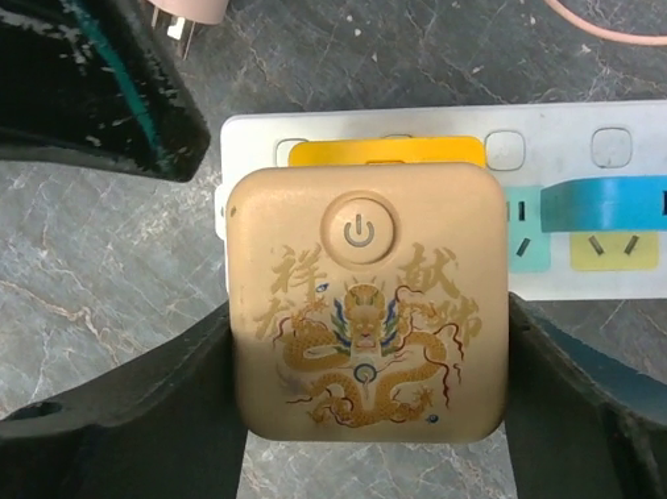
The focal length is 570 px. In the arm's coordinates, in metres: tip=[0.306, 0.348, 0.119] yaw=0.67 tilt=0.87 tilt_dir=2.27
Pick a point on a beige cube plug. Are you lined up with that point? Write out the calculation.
Beige cube plug: pixel (368, 303)
Spot straight below the gripper: (376, 302)
Error right in the picture ≈ 0.000 m
Error up in the picture ≈ 0.005 m
Picture right, in the arm's axes = (cos(yaw), sin(yaw)) = (cos(0.67), sin(0.67)) = (0.784, 0.621)
Picture up, in the arm's axes = (-sin(yaw), cos(yaw)) = (-0.621, 0.784)
Move = error right × picture right + error up × picture up = 0.000 × (0.784, 0.621) + 0.005 × (-0.621, 0.784) = (-0.003, 0.004) m
Target = tip + move = (0.306, 0.348) + (-0.003, 0.004) = (0.303, 0.352) m
Distance to move = √((-0.003)² + 0.004²) = 0.005 m
Lined up (within 0.02 m)? 0.005 < 0.02, so yes
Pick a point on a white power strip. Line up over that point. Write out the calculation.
White power strip: pixel (645, 119)
Spot straight below the gripper: (376, 302)
Error right in the picture ≈ 0.100 m
Error up in the picture ≈ 0.061 m
Picture right, in the arm's axes = (cos(yaw), sin(yaw)) = (cos(0.67), sin(0.67)) = (0.784, 0.621)
Picture up, in the arm's axes = (-sin(yaw), cos(yaw)) = (-0.621, 0.784)
Move = error right × picture right + error up × picture up = 0.100 × (0.784, 0.621) + 0.061 × (-0.621, 0.784) = (0.041, 0.110) m
Target = tip + move = (0.306, 0.348) + (0.041, 0.110) = (0.347, 0.458) m
Distance to move = √(0.041² + 0.110²) = 0.117 m
Lined up before moving (within 0.02 m)? 0.117 ≥ 0.02, so no
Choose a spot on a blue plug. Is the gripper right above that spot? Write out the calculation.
Blue plug: pixel (657, 200)
Spot straight below the gripper: (376, 302)
Error right in the picture ≈ 0.080 m
Error up in the picture ≈ 0.027 m
Picture right, in the arm's axes = (cos(yaw), sin(yaw)) = (cos(0.67), sin(0.67)) = (0.784, 0.621)
Picture up, in the arm's axes = (-sin(yaw), cos(yaw)) = (-0.621, 0.784)
Move = error right × picture right + error up × picture up = 0.080 × (0.784, 0.621) + 0.027 × (-0.621, 0.784) = (0.046, 0.071) m
Target = tip + move = (0.306, 0.348) + (0.046, 0.071) = (0.352, 0.419) m
Distance to move = √(0.046² + 0.071²) = 0.085 m
Lined up (within 0.02 m)? 0.085 ≥ 0.02, so no
